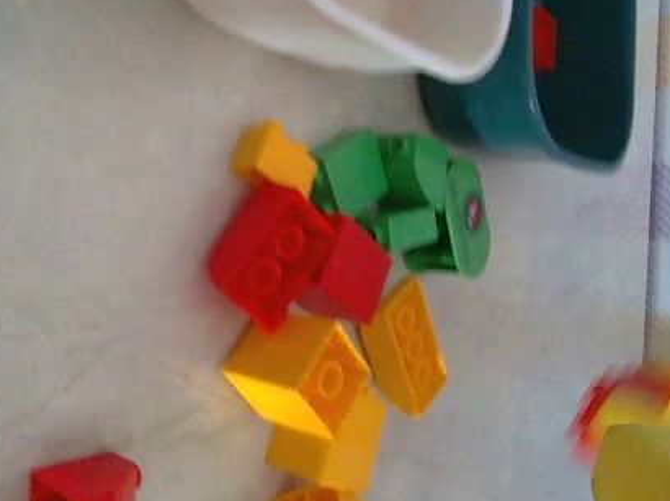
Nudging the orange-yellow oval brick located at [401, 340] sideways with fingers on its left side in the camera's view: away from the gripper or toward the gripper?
away from the gripper
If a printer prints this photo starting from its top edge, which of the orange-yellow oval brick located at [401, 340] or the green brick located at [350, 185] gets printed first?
the green brick
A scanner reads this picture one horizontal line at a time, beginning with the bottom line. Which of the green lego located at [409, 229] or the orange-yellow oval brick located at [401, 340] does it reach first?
the orange-yellow oval brick
